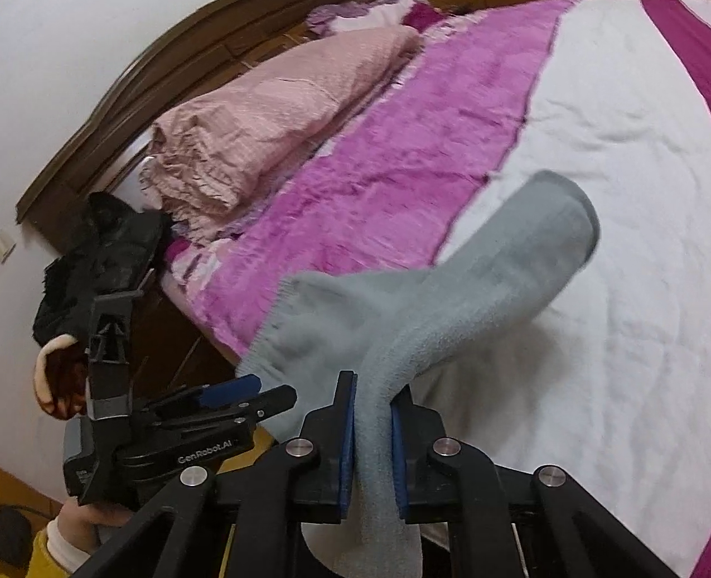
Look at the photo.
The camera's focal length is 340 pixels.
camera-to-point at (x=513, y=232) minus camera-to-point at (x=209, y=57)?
Approximately -870 mm
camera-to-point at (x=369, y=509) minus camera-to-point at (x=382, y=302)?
Approximately -173 mm
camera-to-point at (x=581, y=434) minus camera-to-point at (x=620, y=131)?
Approximately -124 mm
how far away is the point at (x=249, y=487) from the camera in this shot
Approximately 64 mm
